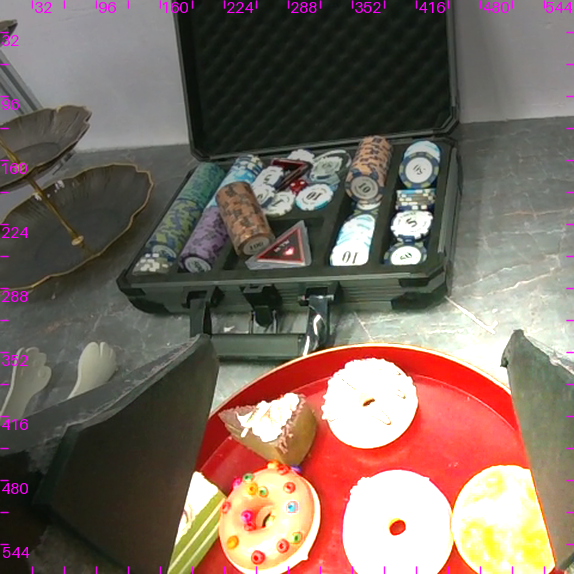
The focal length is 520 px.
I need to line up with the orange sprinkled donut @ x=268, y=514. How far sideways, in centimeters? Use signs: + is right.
-6.5

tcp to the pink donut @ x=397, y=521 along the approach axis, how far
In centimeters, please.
1.1

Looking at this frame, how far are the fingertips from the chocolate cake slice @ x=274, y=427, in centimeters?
24.0

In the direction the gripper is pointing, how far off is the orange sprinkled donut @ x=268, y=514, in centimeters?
2.1

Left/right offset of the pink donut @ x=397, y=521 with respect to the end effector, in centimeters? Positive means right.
+2.2

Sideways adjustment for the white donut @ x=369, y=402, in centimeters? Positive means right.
+0.5

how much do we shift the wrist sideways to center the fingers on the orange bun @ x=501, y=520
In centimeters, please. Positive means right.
+7.9

